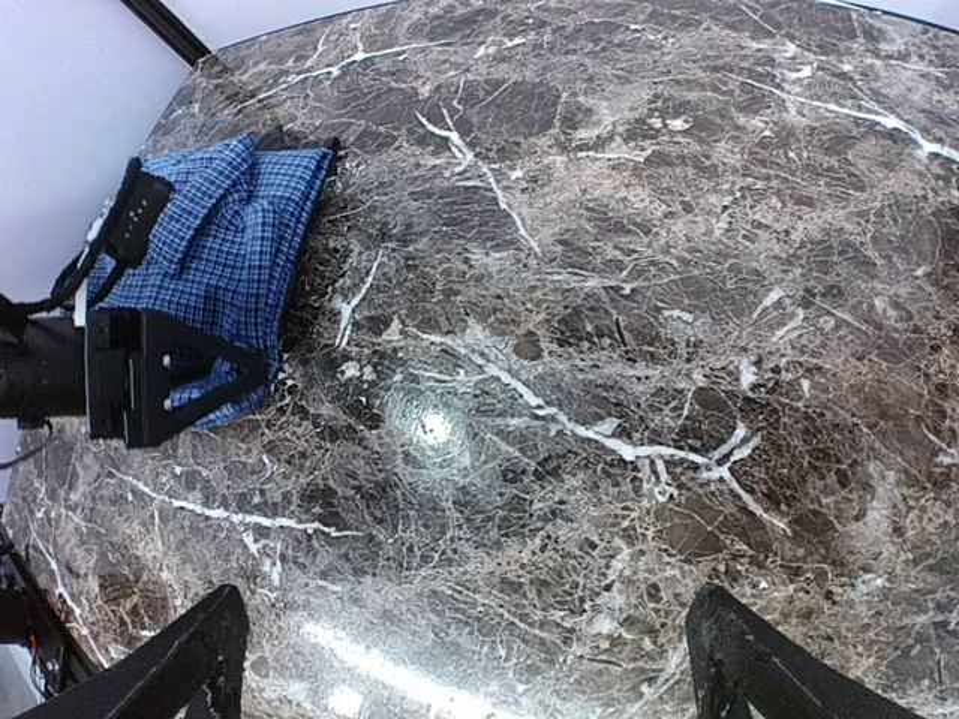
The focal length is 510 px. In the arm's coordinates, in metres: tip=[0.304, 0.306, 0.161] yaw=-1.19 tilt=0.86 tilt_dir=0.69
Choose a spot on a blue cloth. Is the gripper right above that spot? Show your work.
Blue cloth: pixel (218, 270)
Where the gripper would land: (575, 574)
Offset right in the image ≈ -0.219 m
Offset up in the image ≈ 0.188 m
Image right, in the arm's axes = (cos(yaw), sin(yaw)) = (cos(-1.19), sin(-1.19)) = (0.372, -0.928)
Image up, in the arm's axes = (-sin(yaw), cos(yaw)) = (0.928, 0.372)
Move = offset right * image right + offset up * image up = -0.219 * (0.372, -0.928) + 0.188 * (0.928, 0.372) = (0.093, 0.273) m
Target = tip + move = (0.304, 0.306) + (0.093, 0.273) = (0.397, 0.579) m
Length of the move = sqrt(0.093^2 + 0.273^2) = 0.288 m
Lined up (within 0.02 m)? 0.288 >= 0.02, so no
